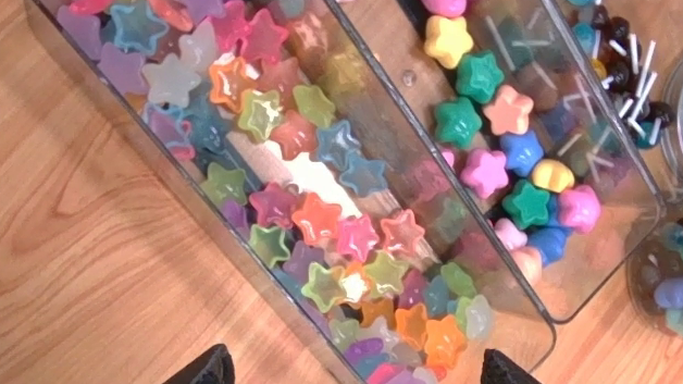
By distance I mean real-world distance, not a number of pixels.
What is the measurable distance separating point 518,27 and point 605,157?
71mm

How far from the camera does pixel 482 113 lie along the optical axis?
0.344m

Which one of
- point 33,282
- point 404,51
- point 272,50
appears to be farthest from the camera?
point 404,51

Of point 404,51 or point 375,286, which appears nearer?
point 375,286

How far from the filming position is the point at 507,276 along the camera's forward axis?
0.300 m

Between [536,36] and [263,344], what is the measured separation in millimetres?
180

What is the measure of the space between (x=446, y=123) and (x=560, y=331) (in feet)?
0.436

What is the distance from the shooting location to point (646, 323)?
391mm

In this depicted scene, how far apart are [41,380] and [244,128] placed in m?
0.128

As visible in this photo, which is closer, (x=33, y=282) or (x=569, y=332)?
(x=33, y=282)

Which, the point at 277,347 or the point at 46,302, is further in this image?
the point at 277,347

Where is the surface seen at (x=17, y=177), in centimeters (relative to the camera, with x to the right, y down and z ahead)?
(-12.3, -0.5, 27.3)

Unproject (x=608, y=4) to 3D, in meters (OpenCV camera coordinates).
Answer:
(0.137, -0.095, 0.372)

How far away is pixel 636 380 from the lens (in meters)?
0.392

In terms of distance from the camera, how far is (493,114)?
338 mm

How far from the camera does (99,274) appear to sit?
0.927ft

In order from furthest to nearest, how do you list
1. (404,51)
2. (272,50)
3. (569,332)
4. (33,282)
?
1. (569,332)
2. (404,51)
3. (272,50)
4. (33,282)

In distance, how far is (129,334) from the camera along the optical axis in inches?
11.28

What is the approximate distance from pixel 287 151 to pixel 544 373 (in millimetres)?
185

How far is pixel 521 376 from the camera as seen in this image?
12.4 centimetres

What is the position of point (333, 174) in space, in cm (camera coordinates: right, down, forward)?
(-0.3, -0.7, 30.4)

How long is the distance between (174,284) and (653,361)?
0.278m

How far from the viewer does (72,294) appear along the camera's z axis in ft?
0.915
